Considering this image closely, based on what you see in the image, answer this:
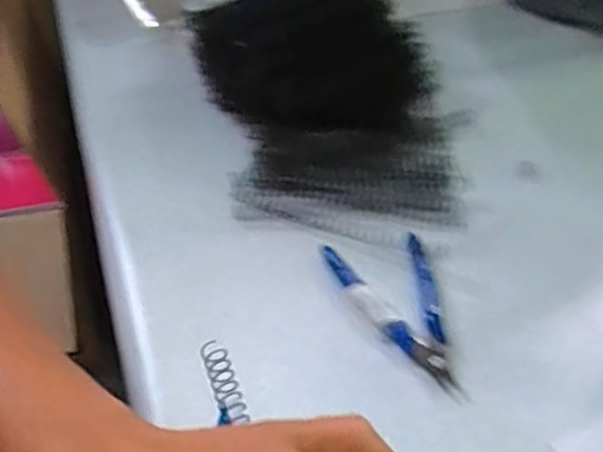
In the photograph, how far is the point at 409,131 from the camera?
0.56 m

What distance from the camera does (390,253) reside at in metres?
0.48

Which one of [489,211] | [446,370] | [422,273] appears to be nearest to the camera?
[446,370]

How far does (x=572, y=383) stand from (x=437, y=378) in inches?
3.31

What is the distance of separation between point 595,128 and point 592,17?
0.17 metres

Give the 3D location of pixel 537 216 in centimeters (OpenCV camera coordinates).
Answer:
(17.8, -0.7, 52.5)

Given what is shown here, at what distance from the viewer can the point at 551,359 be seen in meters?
0.45

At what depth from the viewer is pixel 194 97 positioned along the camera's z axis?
59.2 cm

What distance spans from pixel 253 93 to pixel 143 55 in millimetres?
143

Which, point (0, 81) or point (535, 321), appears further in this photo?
point (0, 81)

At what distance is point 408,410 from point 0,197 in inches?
18.57

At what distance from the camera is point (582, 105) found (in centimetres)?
62.6

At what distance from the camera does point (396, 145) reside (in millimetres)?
551

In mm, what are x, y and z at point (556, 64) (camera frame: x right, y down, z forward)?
(246, -157, 667)

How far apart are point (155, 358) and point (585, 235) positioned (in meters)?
0.32

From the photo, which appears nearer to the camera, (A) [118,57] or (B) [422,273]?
(B) [422,273]

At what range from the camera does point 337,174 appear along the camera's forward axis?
535 millimetres

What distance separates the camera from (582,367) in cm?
44.4

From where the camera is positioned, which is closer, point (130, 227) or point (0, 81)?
point (130, 227)

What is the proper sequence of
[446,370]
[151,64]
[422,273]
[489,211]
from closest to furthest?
[446,370] < [422,273] < [489,211] < [151,64]

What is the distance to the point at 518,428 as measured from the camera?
0.41 meters

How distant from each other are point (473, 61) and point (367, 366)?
34.3 cm

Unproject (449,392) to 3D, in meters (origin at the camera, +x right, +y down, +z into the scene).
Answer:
(0.089, 0.100, 0.422)
